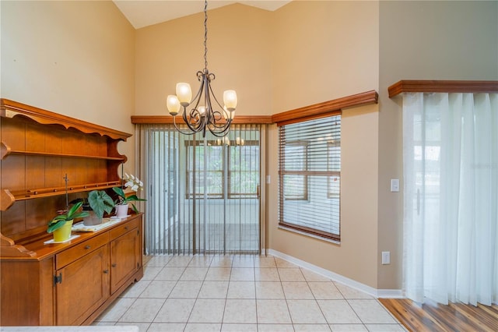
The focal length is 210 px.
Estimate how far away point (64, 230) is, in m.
1.718
